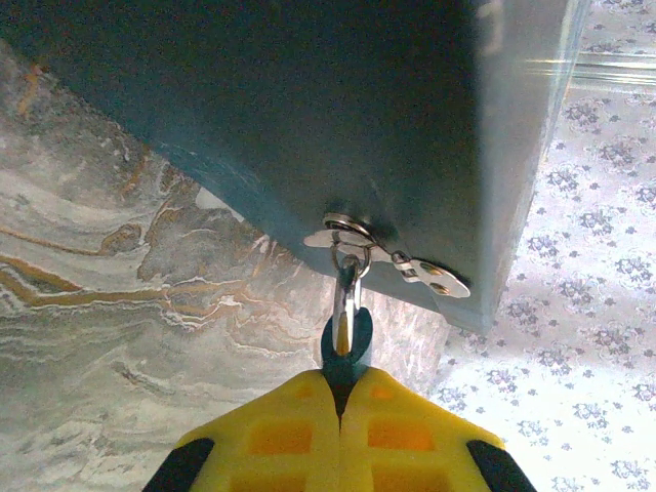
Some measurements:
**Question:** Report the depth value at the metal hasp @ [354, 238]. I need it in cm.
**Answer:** Approx. 9.3 cm

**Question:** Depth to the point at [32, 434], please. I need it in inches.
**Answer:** Approx. 3.3 in

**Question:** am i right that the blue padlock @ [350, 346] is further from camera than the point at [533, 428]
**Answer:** No

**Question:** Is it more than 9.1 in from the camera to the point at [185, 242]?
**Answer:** No

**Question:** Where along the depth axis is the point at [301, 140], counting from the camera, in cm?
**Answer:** Approx. 6.2 cm

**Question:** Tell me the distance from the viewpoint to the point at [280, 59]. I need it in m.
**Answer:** Approx. 0.046 m

